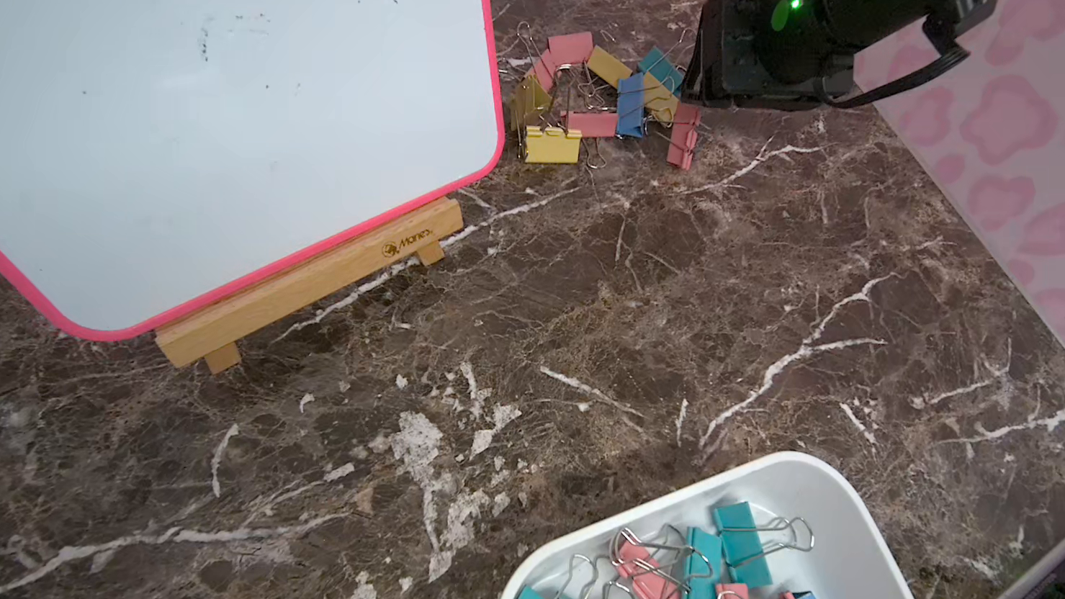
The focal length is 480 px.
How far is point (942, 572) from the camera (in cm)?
37.1
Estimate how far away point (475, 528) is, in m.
0.311
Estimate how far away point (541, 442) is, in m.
0.341
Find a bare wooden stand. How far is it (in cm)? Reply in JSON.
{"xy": [202, 335], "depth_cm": 26.7}
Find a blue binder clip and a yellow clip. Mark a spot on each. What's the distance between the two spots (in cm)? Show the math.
Blue binder clip: pixel (630, 89), depth ≈ 46.5 cm
Yellow clip: pixel (553, 146), depth ≈ 42.7 cm
Offset across the image ≈ 10.0 cm
Depth offset = 46.5 − 42.7 = 3.8 cm
Total distance = √(offset across the image² + depth offset²) = √(10.0² + 3.8²) = 10.7 cm
